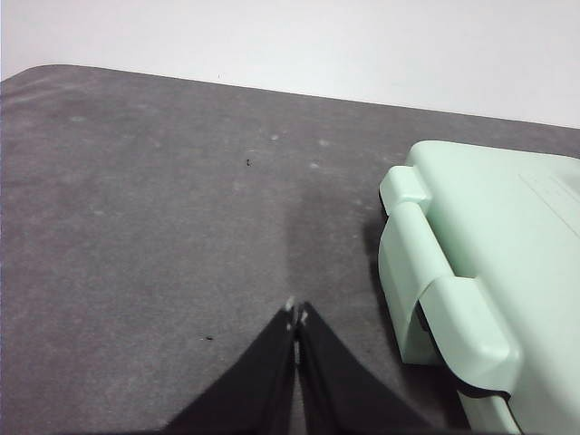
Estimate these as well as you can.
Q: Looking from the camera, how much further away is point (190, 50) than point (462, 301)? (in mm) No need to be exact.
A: 444
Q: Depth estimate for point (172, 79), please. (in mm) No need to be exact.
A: 659
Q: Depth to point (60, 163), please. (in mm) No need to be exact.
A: 395
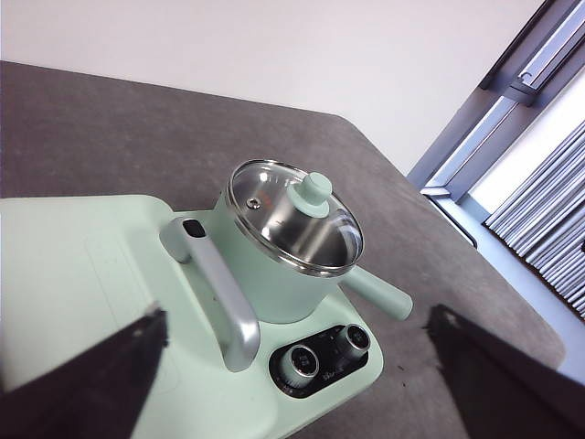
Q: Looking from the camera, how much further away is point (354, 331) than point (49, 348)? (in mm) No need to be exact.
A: 175
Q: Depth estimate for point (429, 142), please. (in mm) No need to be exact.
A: 1635
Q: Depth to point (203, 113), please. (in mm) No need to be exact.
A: 775
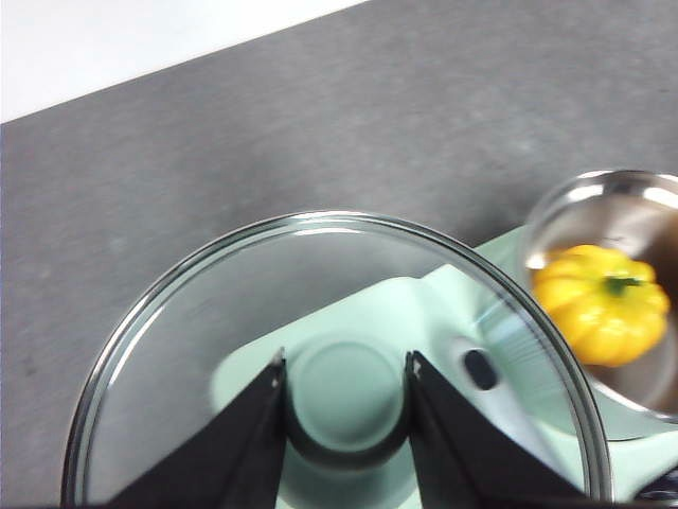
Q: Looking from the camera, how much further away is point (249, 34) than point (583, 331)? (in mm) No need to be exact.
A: 262
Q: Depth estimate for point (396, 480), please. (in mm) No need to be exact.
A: 112
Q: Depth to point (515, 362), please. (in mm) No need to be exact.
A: 155
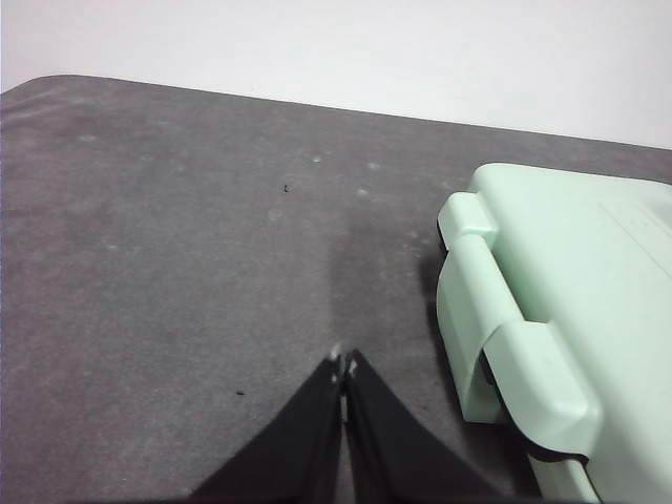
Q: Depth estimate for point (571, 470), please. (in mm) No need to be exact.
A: 180
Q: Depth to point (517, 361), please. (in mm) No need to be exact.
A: 193
